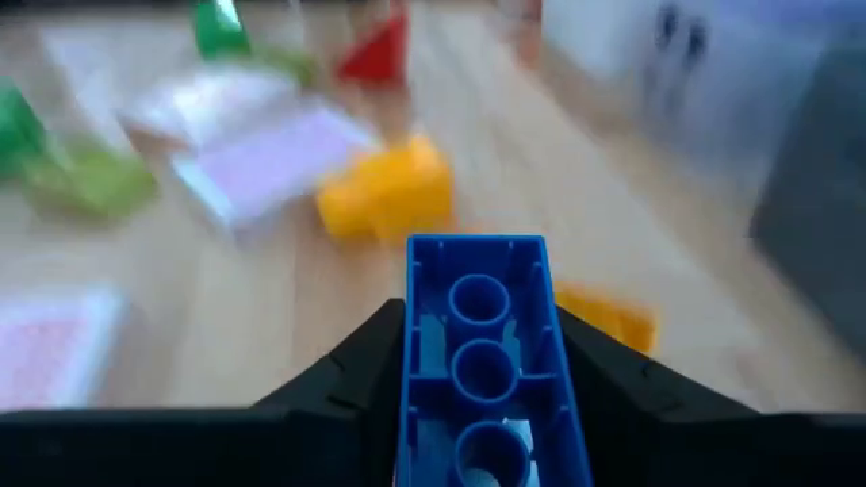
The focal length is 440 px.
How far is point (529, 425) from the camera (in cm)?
7.7
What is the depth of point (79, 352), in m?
0.141
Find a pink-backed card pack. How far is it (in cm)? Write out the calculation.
Position in the image: (245, 176)
Endpoints: (199, 198), (363, 128)
Apparent size = sqrt((363 - 199)**2 + (198 - 128)**2) = 178 px
Actual size ~ 9.1 cm
Distance from the camera = focal length * actual size / apparent size = 440 * 9.1 / 178 = 22.5 cm
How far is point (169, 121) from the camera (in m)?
0.257
